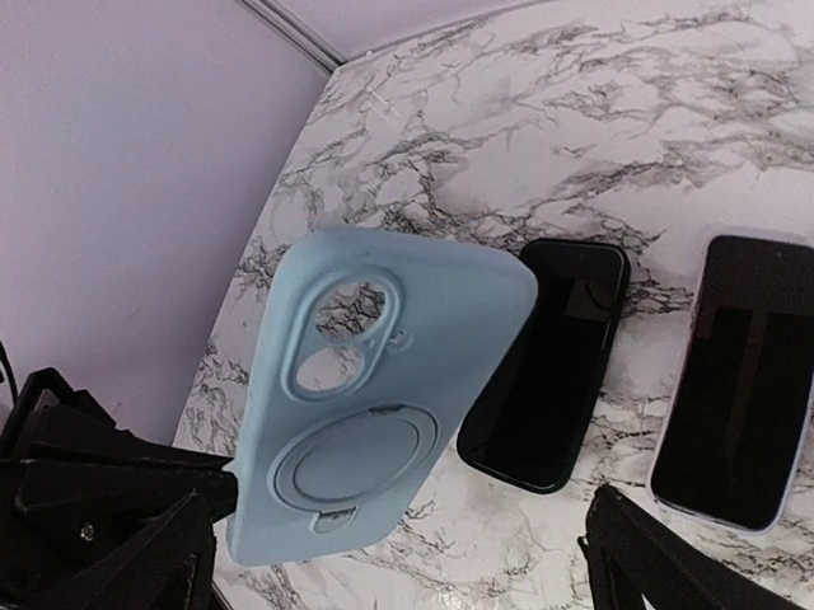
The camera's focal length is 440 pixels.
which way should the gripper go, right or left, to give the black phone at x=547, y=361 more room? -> left
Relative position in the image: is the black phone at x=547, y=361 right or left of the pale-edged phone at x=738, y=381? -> left
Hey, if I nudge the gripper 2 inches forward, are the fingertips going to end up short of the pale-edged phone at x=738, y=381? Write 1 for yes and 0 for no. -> 1
